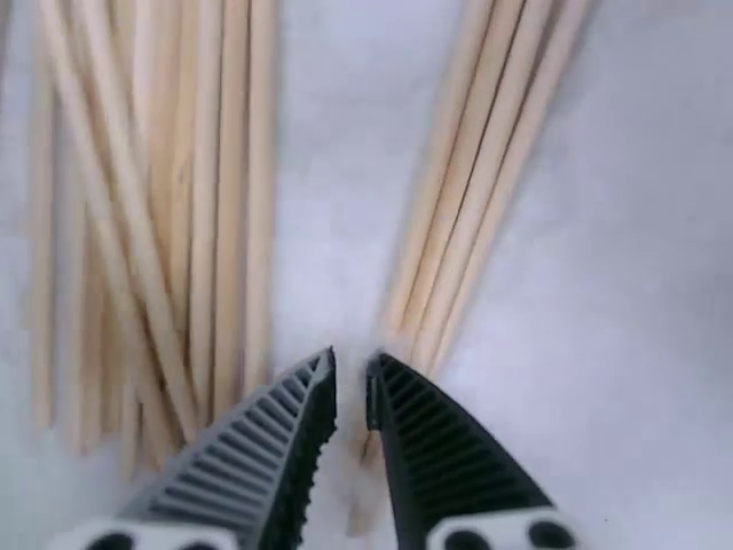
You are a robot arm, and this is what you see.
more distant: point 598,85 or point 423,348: point 423,348
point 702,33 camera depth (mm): 110
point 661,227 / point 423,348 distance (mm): 65
